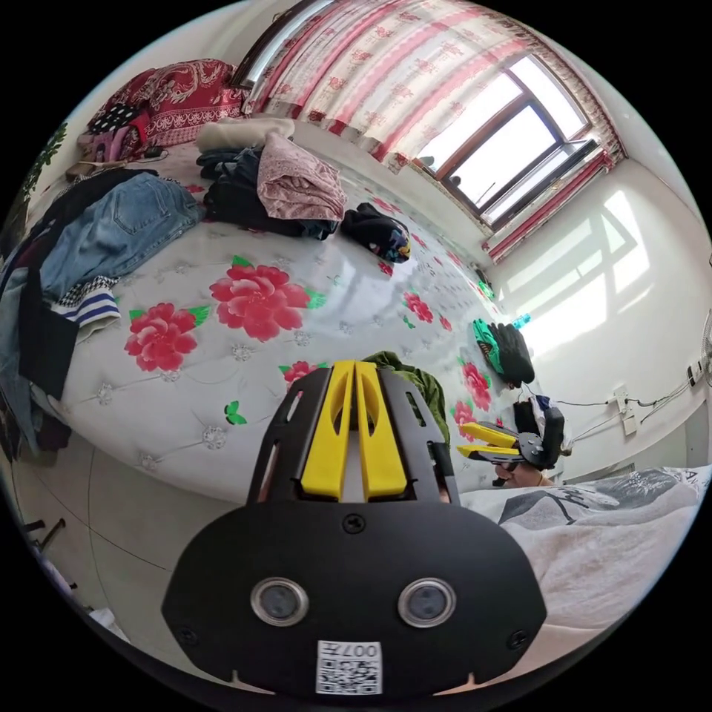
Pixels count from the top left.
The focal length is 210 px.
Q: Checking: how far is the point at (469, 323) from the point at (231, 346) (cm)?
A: 100.3 cm.
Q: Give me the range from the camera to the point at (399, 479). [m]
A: 0.062 m.
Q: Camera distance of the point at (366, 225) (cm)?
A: 63.5 cm.
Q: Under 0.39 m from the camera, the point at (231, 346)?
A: Yes.
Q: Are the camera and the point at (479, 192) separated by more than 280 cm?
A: No.
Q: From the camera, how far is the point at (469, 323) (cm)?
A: 94.0 cm.
